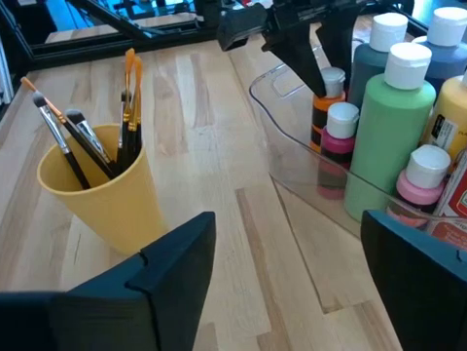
1. Which way do you tap the bottle located at (400, 96), left or right in this view, to close the gap between it and the yellow cup?
left
2. If you read the photo like a line of Hebrew text, does the yellow cup come before or after the middle?
after
